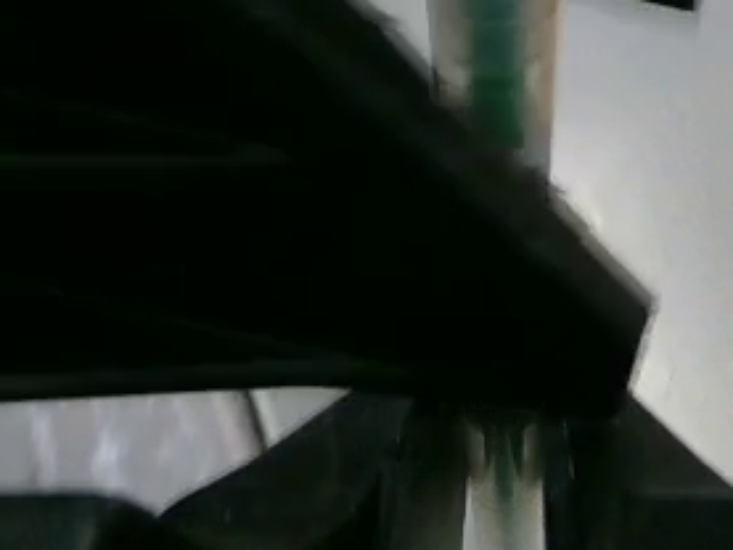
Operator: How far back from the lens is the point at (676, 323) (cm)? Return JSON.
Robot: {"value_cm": 41.6}
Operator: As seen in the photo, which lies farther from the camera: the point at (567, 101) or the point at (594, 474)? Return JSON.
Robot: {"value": "point at (567, 101)"}
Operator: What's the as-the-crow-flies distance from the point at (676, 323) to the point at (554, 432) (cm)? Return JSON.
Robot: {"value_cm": 34.2}
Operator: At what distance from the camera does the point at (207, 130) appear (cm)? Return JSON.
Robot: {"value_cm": 7.6}
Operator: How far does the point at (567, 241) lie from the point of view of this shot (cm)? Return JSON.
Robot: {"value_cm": 8.4}
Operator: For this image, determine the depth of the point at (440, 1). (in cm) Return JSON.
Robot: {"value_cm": 9.1}
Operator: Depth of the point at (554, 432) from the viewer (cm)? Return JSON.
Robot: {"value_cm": 9.2}
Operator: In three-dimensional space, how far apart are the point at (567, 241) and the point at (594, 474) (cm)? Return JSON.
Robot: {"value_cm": 1.9}
